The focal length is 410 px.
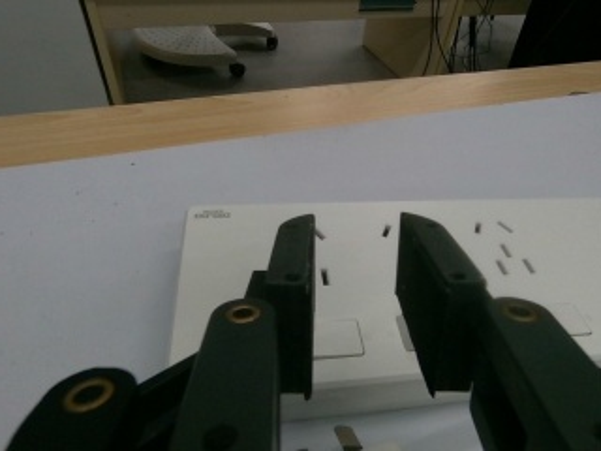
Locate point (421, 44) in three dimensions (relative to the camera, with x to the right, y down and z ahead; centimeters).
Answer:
(46.8, -69.8, 154.7)

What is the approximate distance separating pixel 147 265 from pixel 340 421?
0.352ft

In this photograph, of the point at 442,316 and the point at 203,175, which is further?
the point at 203,175

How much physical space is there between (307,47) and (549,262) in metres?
1.99

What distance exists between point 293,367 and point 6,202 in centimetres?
19.9

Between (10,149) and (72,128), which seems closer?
(10,149)

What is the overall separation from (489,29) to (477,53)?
35.7cm

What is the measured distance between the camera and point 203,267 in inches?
6.23

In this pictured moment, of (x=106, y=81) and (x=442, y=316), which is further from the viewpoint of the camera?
(x=106, y=81)

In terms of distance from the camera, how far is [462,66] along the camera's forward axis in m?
1.75

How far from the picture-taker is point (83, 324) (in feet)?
0.54

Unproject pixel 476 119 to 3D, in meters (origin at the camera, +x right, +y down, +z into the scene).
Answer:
(0.135, -0.082, 0.307)

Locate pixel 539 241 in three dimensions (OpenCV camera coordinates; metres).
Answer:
(0.109, 0.007, 0.181)

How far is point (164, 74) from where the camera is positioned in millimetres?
1647

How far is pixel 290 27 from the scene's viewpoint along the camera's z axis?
2144 mm

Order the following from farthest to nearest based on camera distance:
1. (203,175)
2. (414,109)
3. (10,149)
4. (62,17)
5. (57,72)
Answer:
1. (57,72)
2. (62,17)
3. (414,109)
4. (10,149)
5. (203,175)

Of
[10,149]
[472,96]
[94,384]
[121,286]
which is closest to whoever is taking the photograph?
[94,384]

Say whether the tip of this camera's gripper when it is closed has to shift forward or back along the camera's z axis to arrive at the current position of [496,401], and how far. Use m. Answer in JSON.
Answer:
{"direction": "back", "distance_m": 0.047}

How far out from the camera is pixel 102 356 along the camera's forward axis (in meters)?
0.15

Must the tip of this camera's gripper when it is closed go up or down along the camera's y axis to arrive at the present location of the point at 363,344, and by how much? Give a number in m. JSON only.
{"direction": "down", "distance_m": 0.033}

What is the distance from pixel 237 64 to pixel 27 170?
1.56 metres

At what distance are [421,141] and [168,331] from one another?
204 millimetres

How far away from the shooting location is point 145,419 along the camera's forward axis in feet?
0.21

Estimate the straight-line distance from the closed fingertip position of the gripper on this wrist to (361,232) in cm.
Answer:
6.5

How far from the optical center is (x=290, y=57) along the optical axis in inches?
73.56

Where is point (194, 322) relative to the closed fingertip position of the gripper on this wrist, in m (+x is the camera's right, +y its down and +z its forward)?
(-0.050, 0.026, 0.028)

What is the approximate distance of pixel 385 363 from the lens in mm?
133
